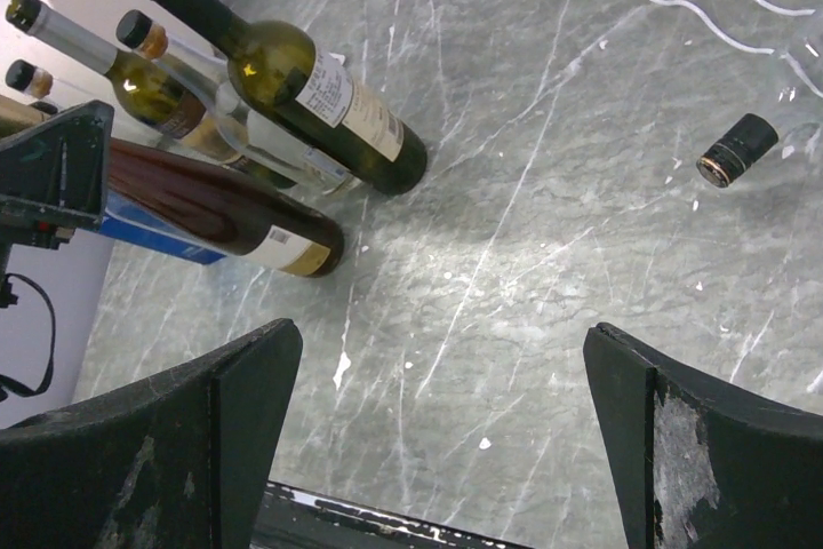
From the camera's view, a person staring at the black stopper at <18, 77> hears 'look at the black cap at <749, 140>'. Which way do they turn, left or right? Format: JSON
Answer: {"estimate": "right"}
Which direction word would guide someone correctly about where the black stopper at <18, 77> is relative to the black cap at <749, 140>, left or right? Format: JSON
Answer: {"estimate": "left"}
